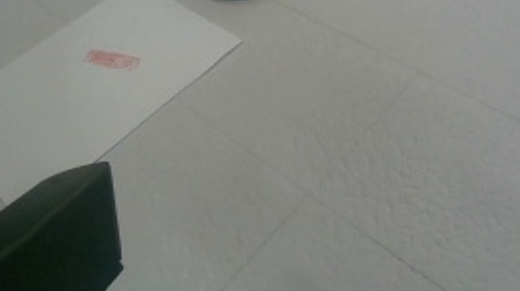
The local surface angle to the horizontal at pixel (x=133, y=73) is 0 deg.
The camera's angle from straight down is 35 deg.
